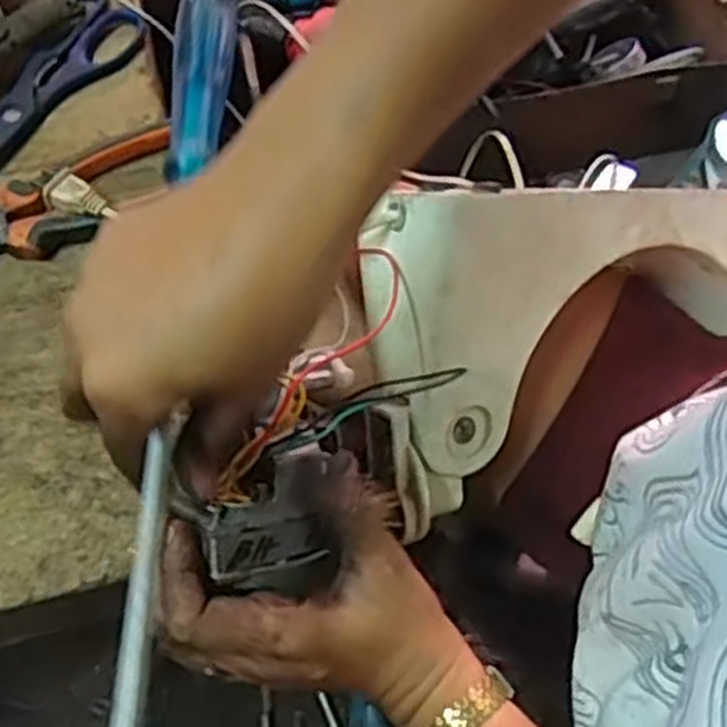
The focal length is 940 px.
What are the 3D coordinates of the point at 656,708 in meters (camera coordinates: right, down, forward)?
(0.108, 0.127, 0.366)

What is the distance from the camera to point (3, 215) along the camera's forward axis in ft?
1.778

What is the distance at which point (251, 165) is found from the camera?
286 millimetres

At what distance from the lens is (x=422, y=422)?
45.2cm

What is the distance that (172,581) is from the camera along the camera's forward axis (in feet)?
1.231

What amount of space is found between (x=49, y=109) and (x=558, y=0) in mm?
402

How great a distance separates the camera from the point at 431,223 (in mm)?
421

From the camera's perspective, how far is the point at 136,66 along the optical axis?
613 mm

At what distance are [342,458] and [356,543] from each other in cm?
3.6

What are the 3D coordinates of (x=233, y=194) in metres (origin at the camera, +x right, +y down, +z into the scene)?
(-0.041, -0.053, 0.287)

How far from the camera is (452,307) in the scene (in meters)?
0.428

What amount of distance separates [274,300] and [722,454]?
0.152m

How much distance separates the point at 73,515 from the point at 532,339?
0.249 m

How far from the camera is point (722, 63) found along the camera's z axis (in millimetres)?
883

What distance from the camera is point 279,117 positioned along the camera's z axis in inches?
11.14

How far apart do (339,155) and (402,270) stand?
0.573 ft

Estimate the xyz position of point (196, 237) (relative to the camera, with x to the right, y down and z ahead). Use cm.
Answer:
(-5.3, -4.0, 28.9)
